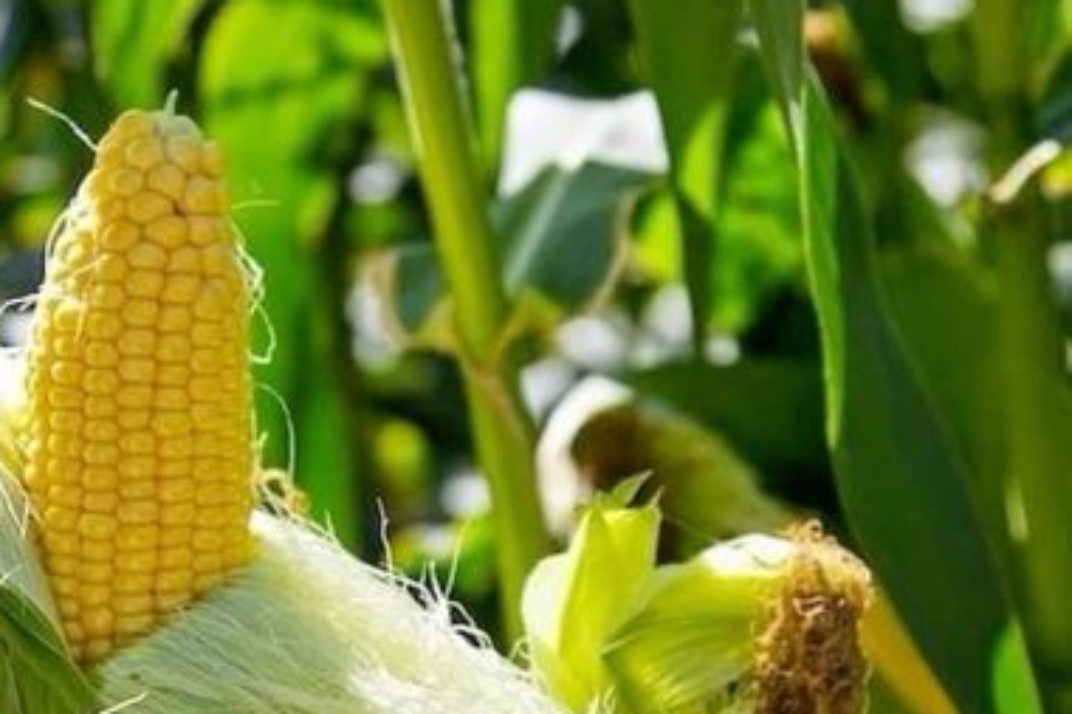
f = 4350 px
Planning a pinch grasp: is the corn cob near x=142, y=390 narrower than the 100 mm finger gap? Yes
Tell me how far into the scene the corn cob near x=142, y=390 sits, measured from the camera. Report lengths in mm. 931
